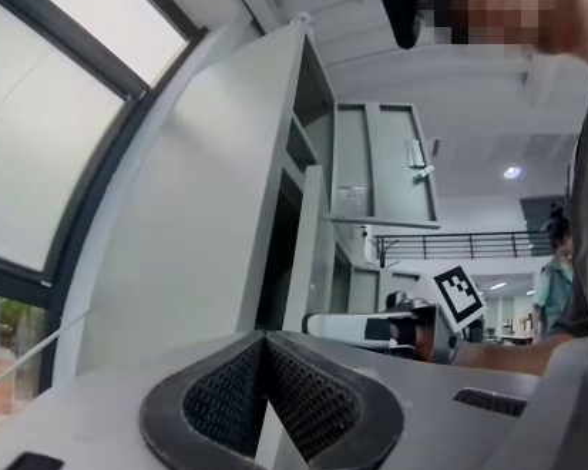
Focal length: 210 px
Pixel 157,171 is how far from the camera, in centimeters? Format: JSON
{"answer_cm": 38.1}
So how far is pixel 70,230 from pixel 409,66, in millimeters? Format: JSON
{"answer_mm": 2175}
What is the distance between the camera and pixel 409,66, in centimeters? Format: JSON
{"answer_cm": 129.7}
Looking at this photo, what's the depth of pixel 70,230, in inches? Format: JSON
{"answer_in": 17.9}
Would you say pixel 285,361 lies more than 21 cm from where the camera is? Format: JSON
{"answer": false}
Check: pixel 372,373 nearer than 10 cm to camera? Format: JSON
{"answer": true}
